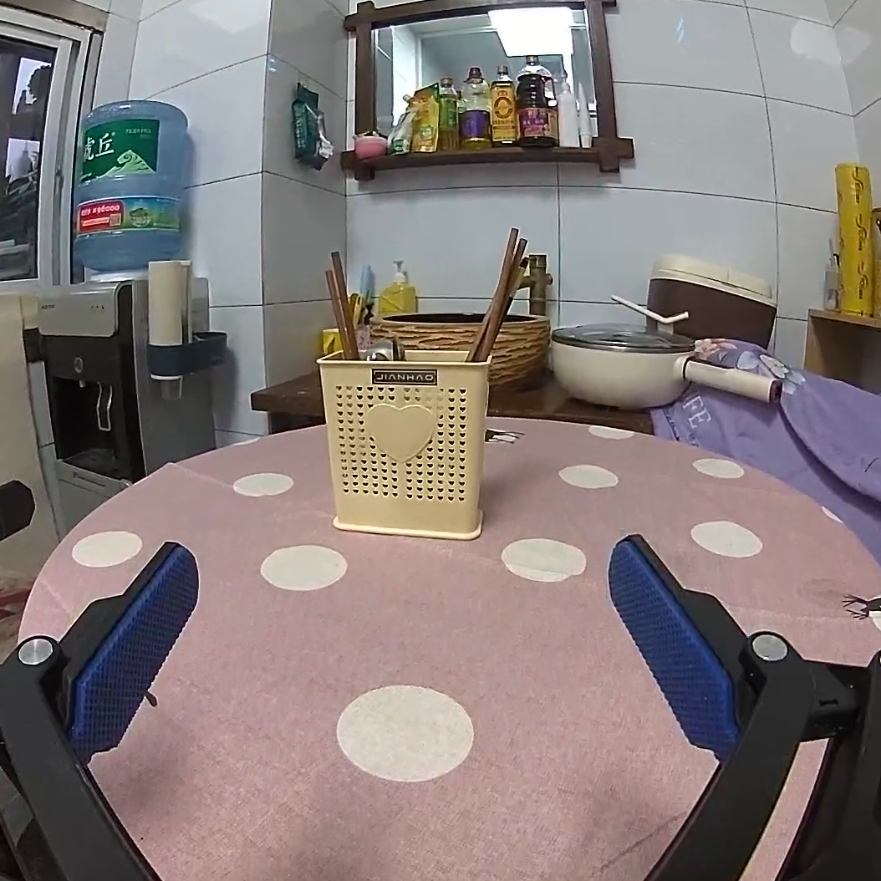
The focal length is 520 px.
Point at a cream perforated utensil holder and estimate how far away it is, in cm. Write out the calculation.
Position in the image: (403, 423)
Edges: (328, 445), (483, 445)
Size in pixels = 483 - 328 = 155 px
True size ≈ 13.1 cm
Distance from the camera = focal length × true size / size in pixels = 520 × 13.1 / 155 = 43.9 cm
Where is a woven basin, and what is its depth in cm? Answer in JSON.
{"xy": [519, 359], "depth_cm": 96.0}
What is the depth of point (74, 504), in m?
1.03
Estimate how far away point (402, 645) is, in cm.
29.2
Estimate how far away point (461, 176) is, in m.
1.26
